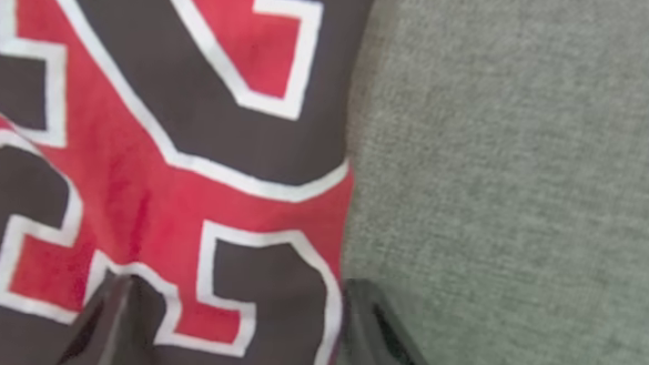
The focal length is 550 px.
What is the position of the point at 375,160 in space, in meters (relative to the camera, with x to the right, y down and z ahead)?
(0.008, -0.003, 0.093)

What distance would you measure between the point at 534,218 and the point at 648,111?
0.92 inches

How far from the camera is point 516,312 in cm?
8.4

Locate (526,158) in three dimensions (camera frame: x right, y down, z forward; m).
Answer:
(0.030, -0.003, 0.089)

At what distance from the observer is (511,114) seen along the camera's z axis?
91 millimetres

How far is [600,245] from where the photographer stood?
0.084 metres

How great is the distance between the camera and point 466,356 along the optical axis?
0.084m

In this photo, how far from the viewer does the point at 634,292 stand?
81 mm

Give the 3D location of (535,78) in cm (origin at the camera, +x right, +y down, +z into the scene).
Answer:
(3.3, -1.6, 9.3)

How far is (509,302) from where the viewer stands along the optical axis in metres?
0.084

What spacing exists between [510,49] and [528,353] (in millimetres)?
48

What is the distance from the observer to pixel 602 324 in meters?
0.081

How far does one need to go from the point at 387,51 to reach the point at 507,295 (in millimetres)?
45

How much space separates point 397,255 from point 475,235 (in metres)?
0.012

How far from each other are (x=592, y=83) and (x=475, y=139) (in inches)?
0.76

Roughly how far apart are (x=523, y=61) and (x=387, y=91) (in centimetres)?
2.1

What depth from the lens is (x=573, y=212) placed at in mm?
86

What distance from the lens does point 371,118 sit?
0.095 m
